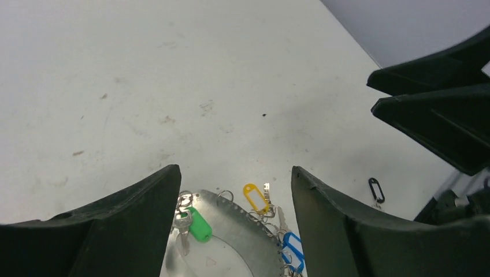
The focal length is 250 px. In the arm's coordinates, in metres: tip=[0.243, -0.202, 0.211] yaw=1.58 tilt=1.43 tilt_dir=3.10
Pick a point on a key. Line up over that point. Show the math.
Key: pixel (182, 219)
Going straight down, the gripper lands at: (183, 231)
Gap right in the picture ≈ -0.002 m
Gap up in the picture ≈ 0.015 m
Picture right, in the arm's axes = (cos(yaw), sin(yaw)) = (cos(1.58), sin(1.58)) = (-0.009, 1.000)
Picture up, in the arm's axes = (-sin(yaw), cos(yaw)) = (-1.000, -0.009)
Move = gap right · picture right + gap up · picture up = -0.002 · (-0.009, 1.000) + 0.015 · (-1.000, -0.009) = (-0.015, -0.002) m
Target = tip + move = (0.243, -0.202) + (-0.015, -0.002) = (0.228, -0.204) m
Distance to move = √((-0.015)² + (-0.002)²) = 0.015 m
Lined up already (within 0.02 m)? 0.015 < 0.02, so yes
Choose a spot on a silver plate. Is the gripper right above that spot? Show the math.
Silver plate: pixel (240, 232)
Going straight down, the gripper lands at: (183, 231)
Gap right in the picture ≈ 0.076 m
Gap up in the picture ≈ 0.005 m
Picture right, in the arm's axes = (cos(yaw), sin(yaw)) = (cos(1.58), sin(1.58)) = (-0.009, 1.000)
Picture up, in the arm's axes = (-sin(yaw), cos(yaw)) = (-1.000, -0.009)
Move = gap right · picture right + gap up · picture up = 0.076 · (-0.009, 1.000) + 0.005 · (-1.000, -0.009) = (-0.006, 0.076) m
Target = tip + move = (0.243, -0.202) + (-0.006, 0.076) = (0.237, -0.126) m
Distance to move = √((-0.006)² + 0.076²) = 0.076 m
Lined up (within 0.02 m)? 0.076 ≥ 0.02, so no
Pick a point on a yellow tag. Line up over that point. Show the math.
Yellow tag: pixel (256, 198)
Going straight down, the gripper lands at: (183, 231)
Gap right in the picture ≈ 0.100 m
Gap up in the picture ≈ 0.054 m
Picture right, in the arm's axes = (cos(yaw), sin(yaw)) = (cos(1.58), sin(1.58)) = (-0.009, 1.000)
Picture up, in the arm's axes = (-sin(yaw), cos(yaw)) = (-1.000, -0.009)
Move = gap right · picture right + gap up · picture up = 0.100 · (-0.009, 1.000) + 0.054 · (-1.000, -0.009) = (-0.055, 0.100) m
Target = tip + move = (0.243, -0.202) + (-0.055, 0.100) = (0.188, -0.102) m
Distance to move = √((-0.055)² + 0.100²) = 0.114 m
Lined up already (within 0.02 m)? 0.114 ≥ 0.02, so no
